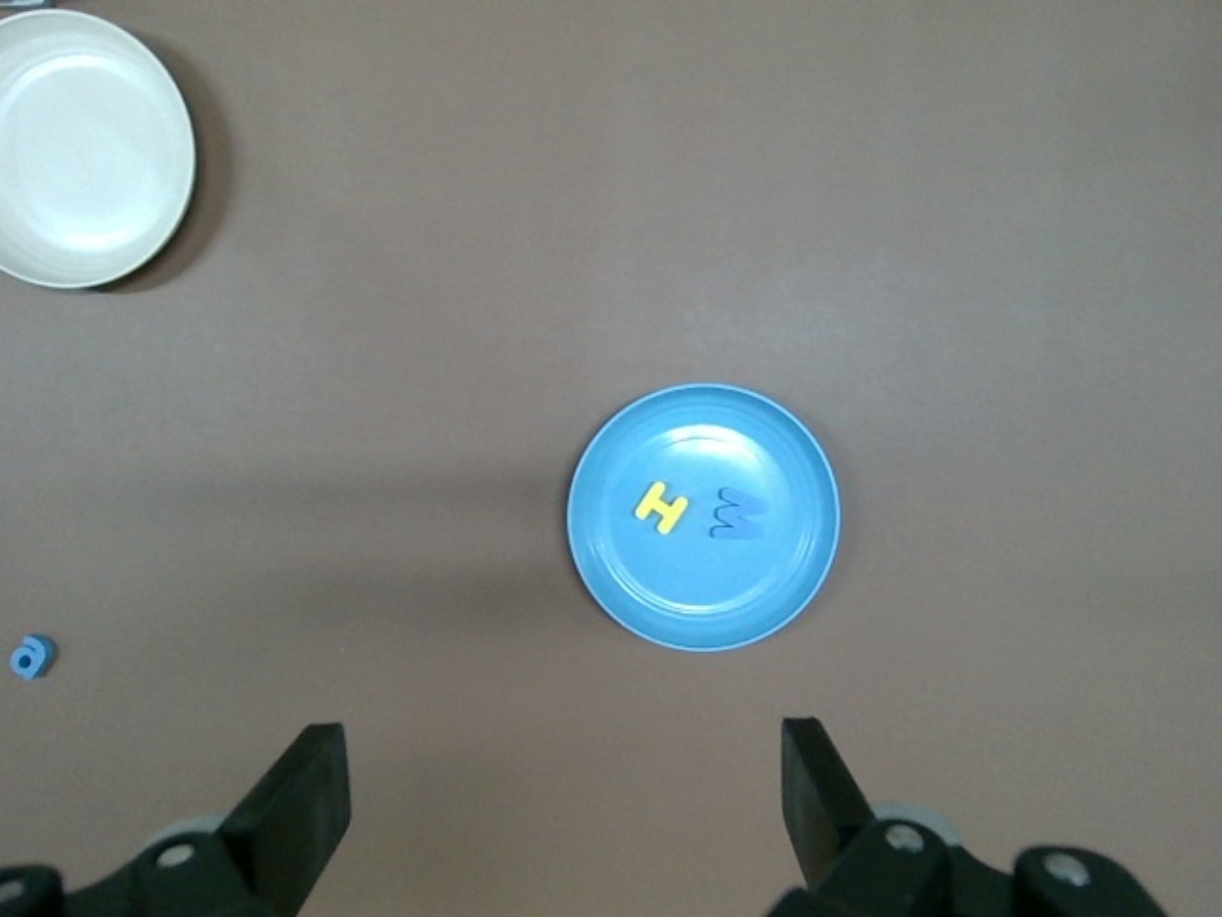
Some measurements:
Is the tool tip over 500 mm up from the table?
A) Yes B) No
B
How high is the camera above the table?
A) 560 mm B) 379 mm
A
